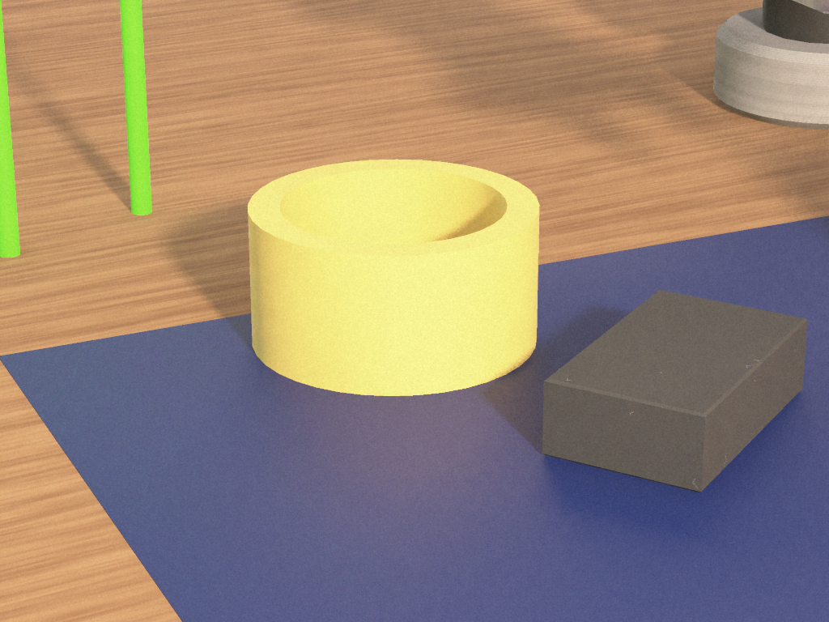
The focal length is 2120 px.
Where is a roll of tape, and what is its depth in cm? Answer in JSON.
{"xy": [393, 290], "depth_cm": 66.8}
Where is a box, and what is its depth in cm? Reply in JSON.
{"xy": [674, 389], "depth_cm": 62.4}
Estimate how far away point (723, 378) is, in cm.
63.1
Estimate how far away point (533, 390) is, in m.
0.685
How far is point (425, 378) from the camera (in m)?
0.681
